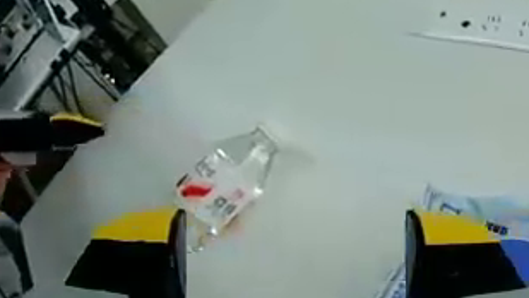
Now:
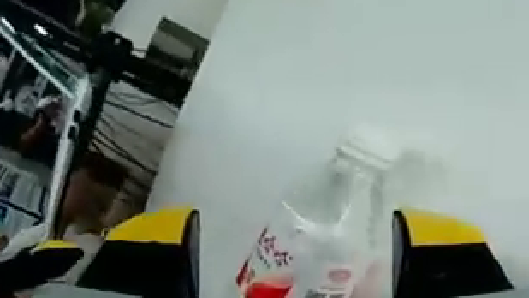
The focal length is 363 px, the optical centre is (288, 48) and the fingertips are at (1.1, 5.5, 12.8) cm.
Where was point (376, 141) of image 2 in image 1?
[278, 131]
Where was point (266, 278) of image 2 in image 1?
[198, 182]
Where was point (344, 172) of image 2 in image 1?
[257, 142]
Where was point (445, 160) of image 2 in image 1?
[313, 155]
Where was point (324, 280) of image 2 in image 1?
[229, 193]
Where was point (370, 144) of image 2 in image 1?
[275, 132]
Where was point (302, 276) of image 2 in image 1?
[218, 186]
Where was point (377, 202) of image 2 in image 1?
[268, 165]
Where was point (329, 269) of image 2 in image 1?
[234, 188]
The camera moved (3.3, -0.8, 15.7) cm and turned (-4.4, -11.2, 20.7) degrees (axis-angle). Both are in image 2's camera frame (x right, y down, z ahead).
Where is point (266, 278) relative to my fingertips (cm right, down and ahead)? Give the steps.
In image 1: (198, 182)
Lens distortion: too large to triangulate
Depth ≈ 15.1 cm
Right of the camera ≈ -1.1 cm
Down from the camera ≈ 11.2 cm
From the fingertips = (right, down, depth) - fingertips = (-1.1, 11.2, 15.1) - (1.1, 5.5, 12.8) = (-2.2, 5.7, 2.3) cm
Between the fingers? no
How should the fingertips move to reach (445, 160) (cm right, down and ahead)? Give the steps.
In image 1: (313, 155)
Lens distortion: too large to triangulate
Depth ≈ 16.9 cm
Right of the camera ≈ 8.2 cm
Down from the camera ≈ 5.8 cm
From the fingertips = (right, down, depth) - fingertips = (8.2, 5.8, 16.9) - (1.1, 5.5, 12.8) = (7.1, 0.3, 4.1) cm
Between the fingers? no
